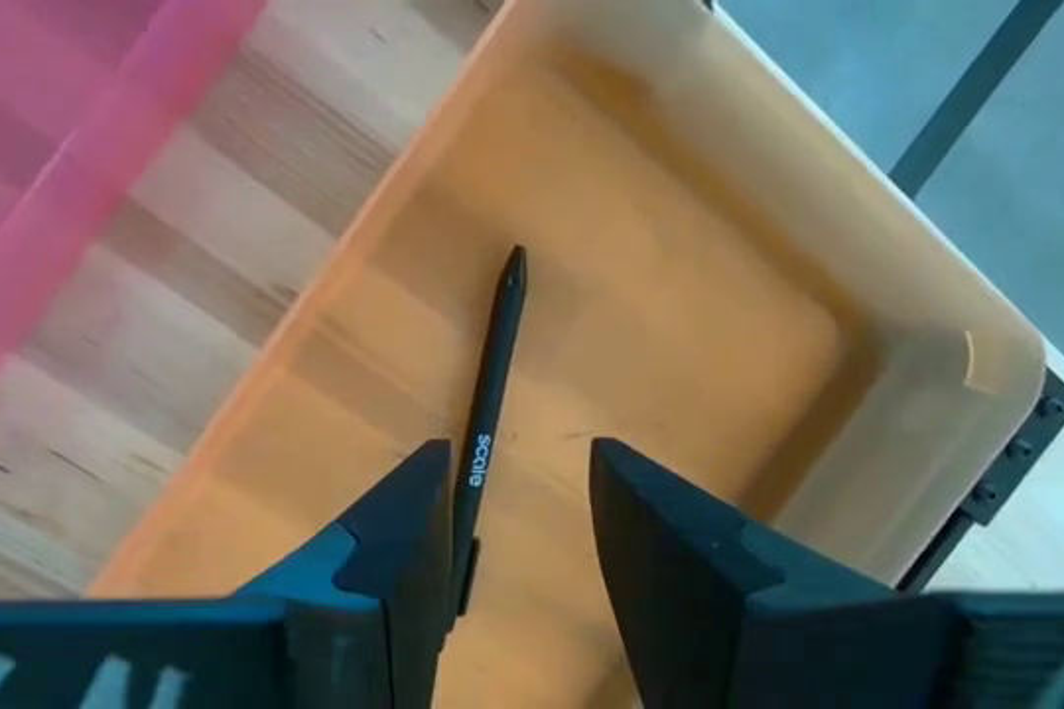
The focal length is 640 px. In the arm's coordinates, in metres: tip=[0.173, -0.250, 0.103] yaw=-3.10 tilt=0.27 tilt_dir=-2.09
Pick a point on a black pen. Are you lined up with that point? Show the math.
Black pen: pixel (487, 438)
Spot straight below the gripper: (448, 367)
Gap right in the image: about 0.013 m
Gap up in the image: about -0.026 m
Image right, in the arm's axes = (cos(yaw), sin(yaw)) = (cos(-3.10), sin(-3.10)) = (-0.999, -0.042)
Image up, in the arm's axes = (-sin(yaw), cos(yaw)) = (0.042, -0.999)
Move = gap right * image right + gap up * image up = 0.013 * (-0.999, -0.042) + (-0.026) * (0.042, -0.999) = (-0.014, 0.025) m
Target = tip + move = (0.173, -0.250) + (-0.014, 0.025) = (0.159, -0.225) m
Length of the move = sqrt((-0.014)^2 + 0.025^2) = 0.029 m
Lined up (within 0.02 m)? 0.029 >= 0.02, so no
